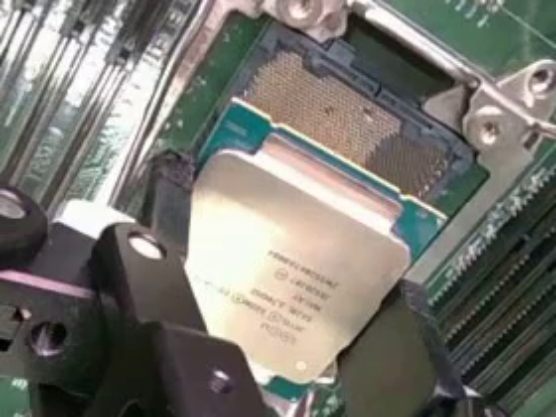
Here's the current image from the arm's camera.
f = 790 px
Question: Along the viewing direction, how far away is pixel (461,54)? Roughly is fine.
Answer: 6 inches

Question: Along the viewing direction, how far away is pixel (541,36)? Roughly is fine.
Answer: 6 inches

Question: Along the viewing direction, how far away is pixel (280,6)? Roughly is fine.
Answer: 6 inches

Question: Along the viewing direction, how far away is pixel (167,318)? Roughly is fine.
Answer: 4 inches

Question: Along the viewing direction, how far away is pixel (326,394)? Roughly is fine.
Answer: 8 inches

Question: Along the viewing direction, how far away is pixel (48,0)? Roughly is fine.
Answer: 6 inches

